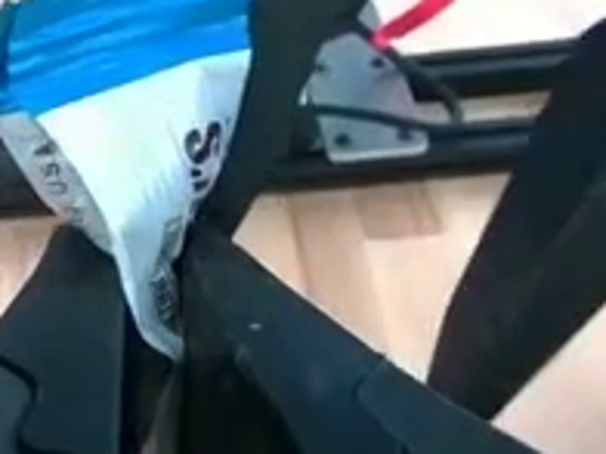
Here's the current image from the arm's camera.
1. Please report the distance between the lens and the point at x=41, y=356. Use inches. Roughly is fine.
3 inches
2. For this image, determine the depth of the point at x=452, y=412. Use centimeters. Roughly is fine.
7 centimeters
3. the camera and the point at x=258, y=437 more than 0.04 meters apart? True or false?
true
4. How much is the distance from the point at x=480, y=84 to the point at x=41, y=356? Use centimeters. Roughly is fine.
52 centimeters
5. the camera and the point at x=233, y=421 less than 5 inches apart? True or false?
true
